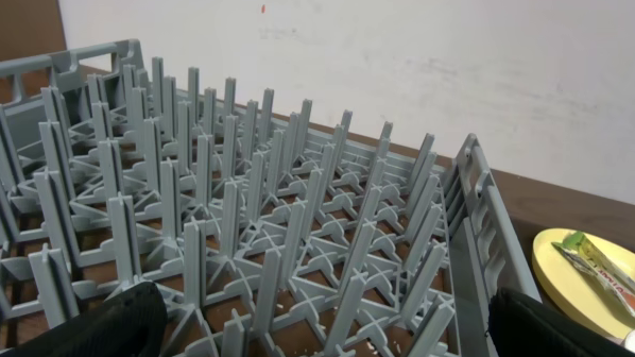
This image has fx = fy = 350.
From the lens, the spot at column 100, row 23 is about 595 mm away.
From the spot at column 360, row 114 to the spot at column 521, row 218 it is 299 mm.
Of the spot at column 521, row 218 and the spot at column 421, row 121, the one nearer the lens is the spot at column 521, row 218.
Between the spot at column 416, row 67 and the spot at column 421, row 121, the distance is 92 mm.
The actual distance between the spot at column 100, row 23 and the spot at column 494, row 123 is close to 691 mm.
The z-distance from the camera to the spot at column 494, row 123 is 571 mm.
The distance from the camera to the spot at column 360, row 114 is 600 mm.
The z-distance from the camera to the spot at column 416, row 67 is 547 mm.
